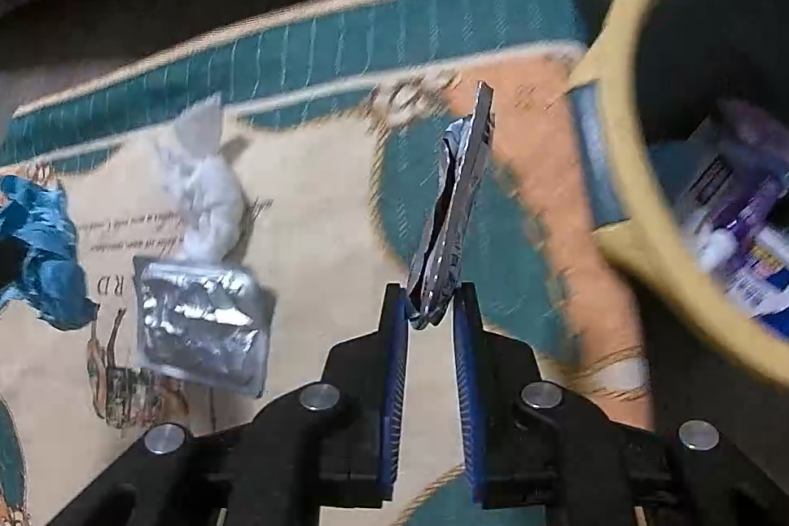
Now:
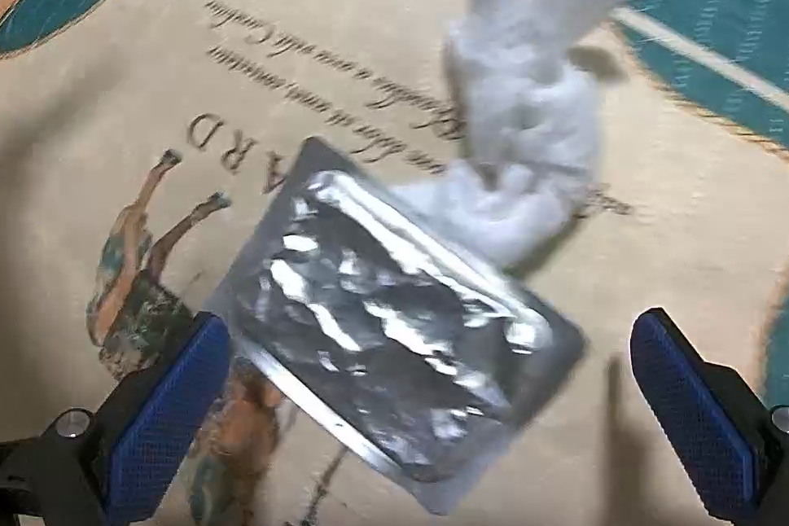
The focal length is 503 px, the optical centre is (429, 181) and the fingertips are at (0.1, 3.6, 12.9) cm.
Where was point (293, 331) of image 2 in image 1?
[161, 341]
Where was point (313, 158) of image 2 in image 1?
[139, 265]
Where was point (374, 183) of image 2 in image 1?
[162, 259]
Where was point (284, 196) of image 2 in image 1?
[138, 289]
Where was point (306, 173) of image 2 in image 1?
[140, 273]
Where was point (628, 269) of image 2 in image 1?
[281, 229]
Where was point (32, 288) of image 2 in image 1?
[66, 416]
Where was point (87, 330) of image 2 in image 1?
[97, 415]
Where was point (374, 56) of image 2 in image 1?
[150, 207]
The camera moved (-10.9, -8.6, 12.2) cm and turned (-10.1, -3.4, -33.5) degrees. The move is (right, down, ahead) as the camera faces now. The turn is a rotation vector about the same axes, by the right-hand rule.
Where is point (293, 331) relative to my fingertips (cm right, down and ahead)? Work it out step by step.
In image 1: (161, 341)
Lens distortion: noticeable, but triangulation still works here
With the camera's turn undone = (161, 341) rotated by (10.1, 3.4, 33.5) degrees = (183, 93)
Parallax in y = 93 - 331 = -238 px
Pixels from centre = 93 - 181 = -88 px
Depth = (focal length · move down - pixels from centre · move ahead) / parallax = (503 · (-8.6) - (-88) · 12.2) / (-238) = (-4325.8 - (-1073.6)) / (-238) = -3252.2 / (-238) = 13.7 cm
Right of the camera ≈ -3.9 cm
Down from the camera ≈ 4.3 cm
Offset = (right, down, depth) - fingertips = (-3.9, 4.3, 13.7) - (0.1, 3.6, 12.9) = (-4.0, 0.7, 0.8) cm
Would closing now pinch that exact spot? maybe
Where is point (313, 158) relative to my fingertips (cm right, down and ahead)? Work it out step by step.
In image 1: (139, 265)
Lens distortion: too large to triangulate
Depth by eye ≈ 14.2 cm
Right of the camera = (x - centre x) · depth / focal length = (313 - 429) · 14.2 / 503 = -3.3 cm
Down from the camera = (y - centre y) · depth / focal length = (158 - 181) · 14.2 / 503 = -0.6 cm
Offset = (right, down, depth) - fingertips = (-3.3, -0.6, 14.2) - (0.1, 3.6, 12.9) = (-3.4, -4.2, 1.3) cm
Would closing now pinch that exact spot? no
